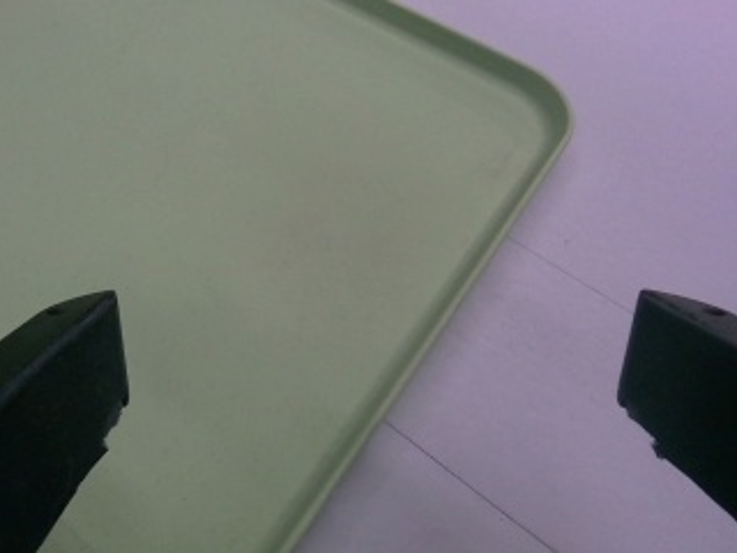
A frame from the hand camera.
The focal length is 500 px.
**Is pixel (424, 44) nearer than 40 centimetres to the camera or not? Yes or no?**
yes

**which one is more distant pixel (44, 97) or pixel (726, 489)
Answer in a sentence.**
Pixel (44, 97) is the more distant one.

**I need to know if pixel (74, 344) is closer than 20 centimetres to the camera. Yes or no?**
yes

**What's the camera's distance to pixel (93, 344), in centimetres? Tell me briefly.**
About 7.4 centimetres from the camera.

**Pixel (632, 498) or pixel (217, 81), which one's closer? Answer in a sentence.**
Pixel (632, 498) is the nearer one.

**Length of the straight line joining pixel (424, 44) and pixel (93, 344), in centimetres? Tell me briefly.**
Around 23.3 centimetres, point to point.

**Quick check: how far is pixel (632, 498) from pixel (726, 489), in centimetres? Tell me briefly.**
Approximately 11.4 centimetres.

